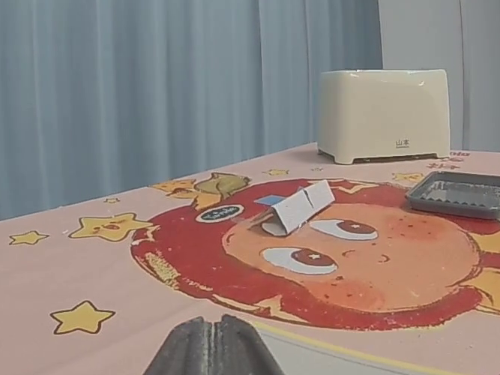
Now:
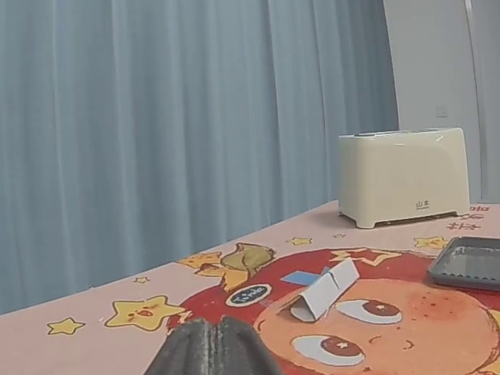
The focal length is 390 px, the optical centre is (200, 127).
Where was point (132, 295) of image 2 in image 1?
[100, 213]
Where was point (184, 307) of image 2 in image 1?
[151, 222]
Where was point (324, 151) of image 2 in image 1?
[307, 104]
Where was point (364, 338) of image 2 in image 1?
[337, 251]
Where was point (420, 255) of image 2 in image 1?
[398, 186]
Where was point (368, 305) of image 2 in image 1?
[343, 224]
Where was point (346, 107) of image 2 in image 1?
[331, 60]
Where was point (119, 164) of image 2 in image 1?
[98, 102]
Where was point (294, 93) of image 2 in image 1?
[279, 43]
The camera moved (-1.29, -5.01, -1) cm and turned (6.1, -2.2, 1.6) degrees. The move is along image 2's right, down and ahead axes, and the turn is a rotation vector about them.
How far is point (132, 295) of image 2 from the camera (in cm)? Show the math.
In image 1: (100, 213)
Lens distortion: too large to triangulate
Estimated depth ≈ 42.4 cm
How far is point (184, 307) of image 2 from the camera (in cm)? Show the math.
In image 1: (151, 222)
Lens distortion: too large to triangulate
Estimated depth ≈ 39.0 cm
